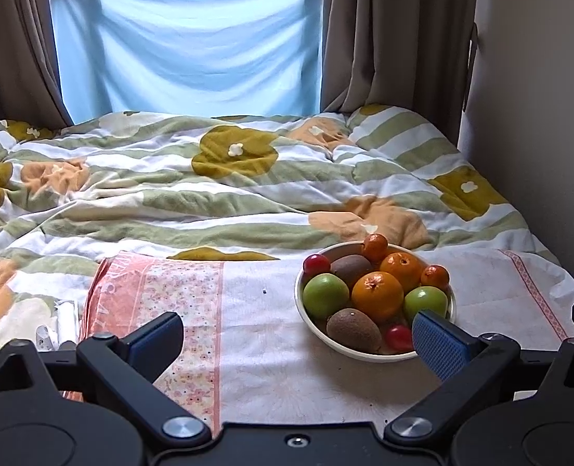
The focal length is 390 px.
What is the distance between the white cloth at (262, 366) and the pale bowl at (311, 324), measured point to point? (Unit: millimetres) 71
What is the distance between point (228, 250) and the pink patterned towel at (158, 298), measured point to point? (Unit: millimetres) 361
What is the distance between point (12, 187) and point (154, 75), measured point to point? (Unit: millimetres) 803
